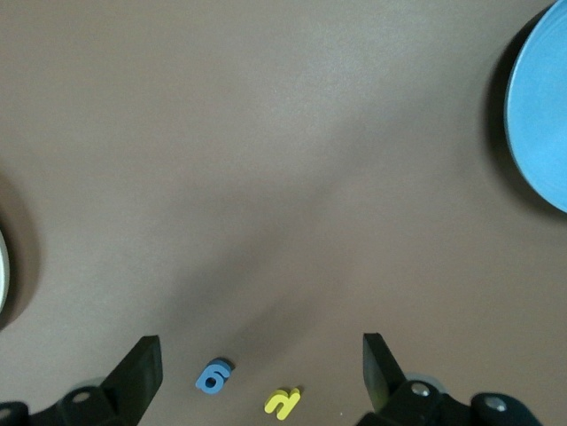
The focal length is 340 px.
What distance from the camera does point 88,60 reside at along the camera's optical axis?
28.0 cm

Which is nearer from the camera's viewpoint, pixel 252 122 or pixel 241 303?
pixel 252 122

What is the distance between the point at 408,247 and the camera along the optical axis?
1.021 ft

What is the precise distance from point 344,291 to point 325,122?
152 mm

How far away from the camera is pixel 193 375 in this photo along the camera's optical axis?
1.082 feet

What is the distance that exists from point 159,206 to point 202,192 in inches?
1.60

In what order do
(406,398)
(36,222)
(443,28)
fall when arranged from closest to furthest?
1. (406,398)
2. (443,28)
3. (36,222)

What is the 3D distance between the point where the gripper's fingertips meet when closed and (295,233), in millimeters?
151

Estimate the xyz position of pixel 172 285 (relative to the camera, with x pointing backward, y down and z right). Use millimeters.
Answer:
(-314, 65, -104)

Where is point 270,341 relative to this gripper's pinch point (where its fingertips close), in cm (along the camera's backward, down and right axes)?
(-16.1, 6.0, -0.3)

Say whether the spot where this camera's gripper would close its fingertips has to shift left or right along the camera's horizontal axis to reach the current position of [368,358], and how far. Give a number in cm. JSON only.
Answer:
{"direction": "right", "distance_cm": 4.5}

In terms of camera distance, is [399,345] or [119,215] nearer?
[119,215]

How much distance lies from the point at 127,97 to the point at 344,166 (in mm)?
192

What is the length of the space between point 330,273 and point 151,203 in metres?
0.17

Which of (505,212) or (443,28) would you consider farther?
(505,212)

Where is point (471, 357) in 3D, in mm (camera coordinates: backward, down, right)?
(-331, 139, 182)

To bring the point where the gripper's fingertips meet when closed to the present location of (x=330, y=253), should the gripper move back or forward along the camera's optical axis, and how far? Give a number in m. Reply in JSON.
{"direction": "forward", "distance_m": 0.147}

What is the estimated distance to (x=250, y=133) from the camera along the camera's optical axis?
292 millimetres

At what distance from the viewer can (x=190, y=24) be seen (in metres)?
0.28

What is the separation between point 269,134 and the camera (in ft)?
0.96

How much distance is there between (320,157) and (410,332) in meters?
0.19

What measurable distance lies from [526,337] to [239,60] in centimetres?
36.9

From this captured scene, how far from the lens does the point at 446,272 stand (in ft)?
1.04

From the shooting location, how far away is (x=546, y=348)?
1.086ft

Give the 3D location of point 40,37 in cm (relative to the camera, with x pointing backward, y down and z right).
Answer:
(-27.6, -14.3, -19.9)

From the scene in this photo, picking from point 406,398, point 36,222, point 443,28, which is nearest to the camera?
point 406,398

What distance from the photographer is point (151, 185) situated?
29.8 cm
